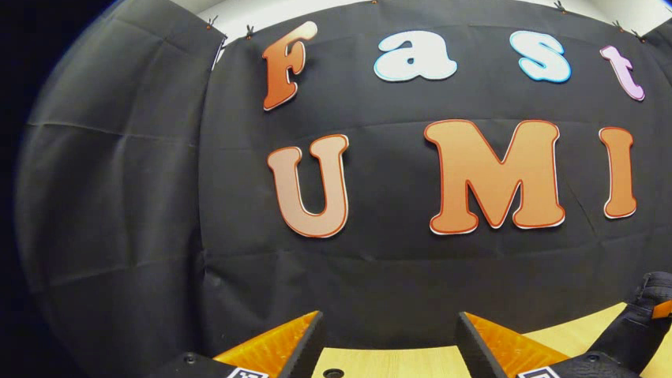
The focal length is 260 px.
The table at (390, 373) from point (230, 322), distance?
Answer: It comes to 62.3 cm.
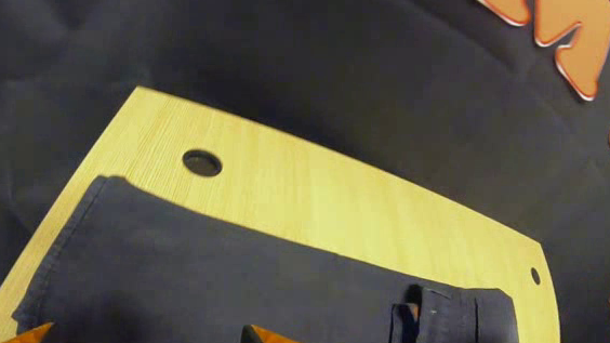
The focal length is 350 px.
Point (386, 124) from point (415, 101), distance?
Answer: It comes to 7.6 cm.
